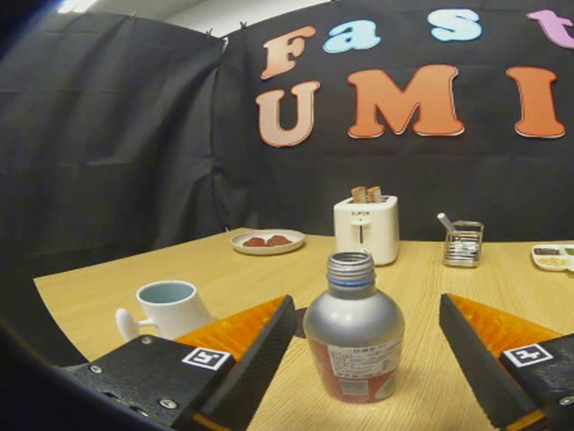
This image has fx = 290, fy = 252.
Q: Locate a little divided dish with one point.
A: x=567, y=257
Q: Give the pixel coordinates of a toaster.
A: x=366, y=227
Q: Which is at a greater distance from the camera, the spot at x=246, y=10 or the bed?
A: Not in frame
